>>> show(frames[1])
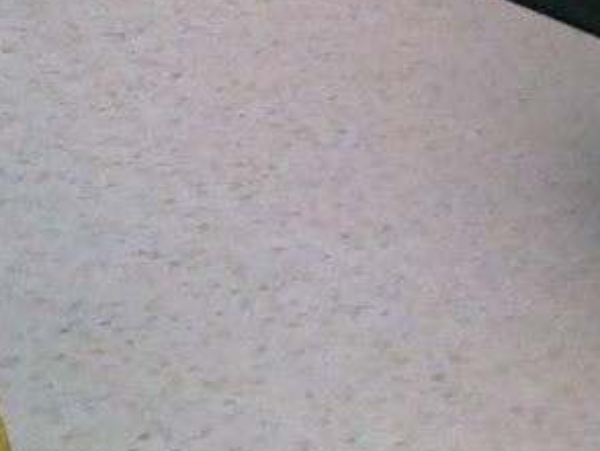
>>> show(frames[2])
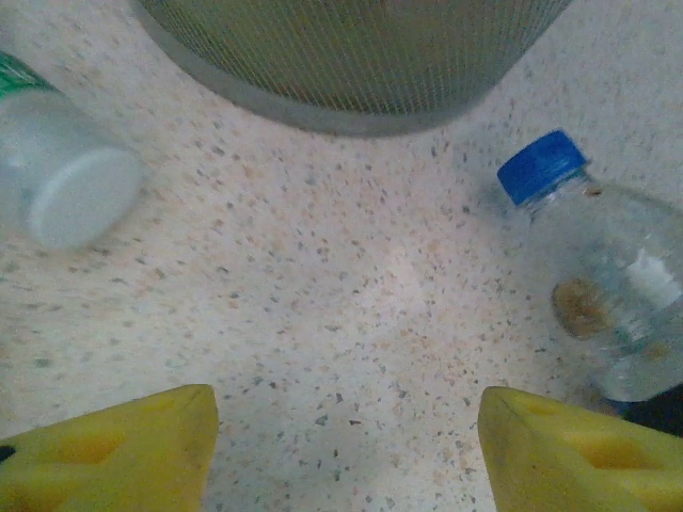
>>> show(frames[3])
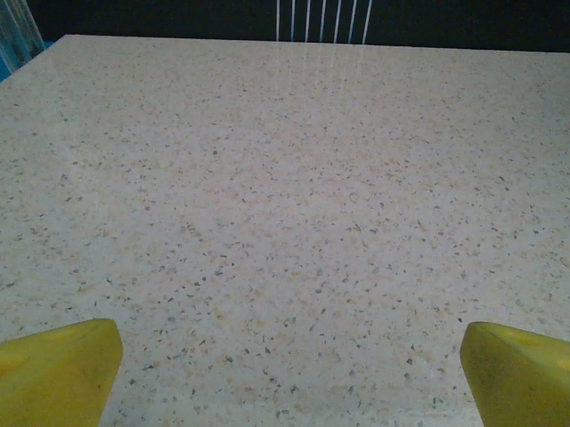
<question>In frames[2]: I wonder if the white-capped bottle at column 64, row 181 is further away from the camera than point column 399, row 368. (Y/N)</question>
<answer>N</answer>
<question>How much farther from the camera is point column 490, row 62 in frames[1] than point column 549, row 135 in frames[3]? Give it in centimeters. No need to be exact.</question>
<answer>25 centimeters</answer>
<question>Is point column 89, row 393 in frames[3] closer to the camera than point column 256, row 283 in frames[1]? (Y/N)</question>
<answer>Y</answer>
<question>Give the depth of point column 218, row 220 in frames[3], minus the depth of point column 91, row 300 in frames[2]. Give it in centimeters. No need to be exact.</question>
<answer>7 centimeters</answer>
